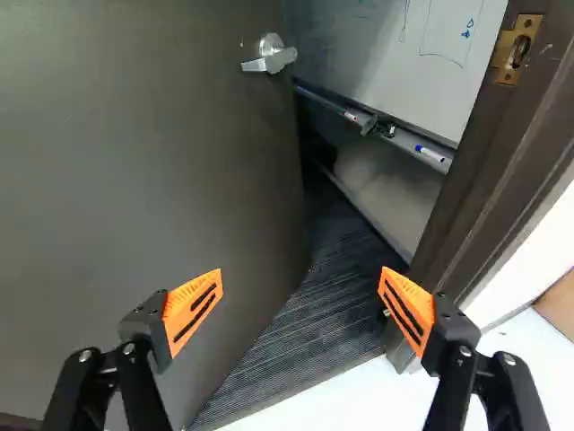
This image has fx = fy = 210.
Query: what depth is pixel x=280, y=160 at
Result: 28.0 in
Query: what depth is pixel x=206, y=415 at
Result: 32.5 in
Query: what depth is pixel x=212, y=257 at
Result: 24.2 in
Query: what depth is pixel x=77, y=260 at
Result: 14.5 in
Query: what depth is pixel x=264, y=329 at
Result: 40.7 in
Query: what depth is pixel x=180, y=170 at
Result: 18.1 in
